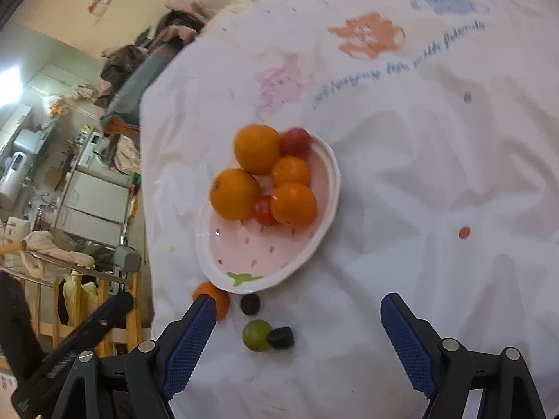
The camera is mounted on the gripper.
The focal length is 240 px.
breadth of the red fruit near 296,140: 32 mm
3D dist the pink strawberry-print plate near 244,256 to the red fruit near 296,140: 141 mm
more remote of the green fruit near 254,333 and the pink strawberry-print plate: The pink strawberry-print plate
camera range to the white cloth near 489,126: 142 mm
